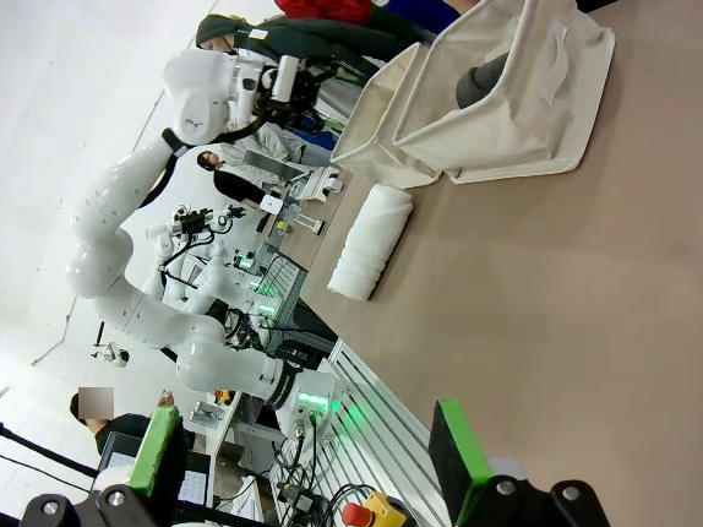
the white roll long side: 20.3 cm.
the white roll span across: 7.9 cm.
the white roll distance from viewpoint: 73.4 cm.
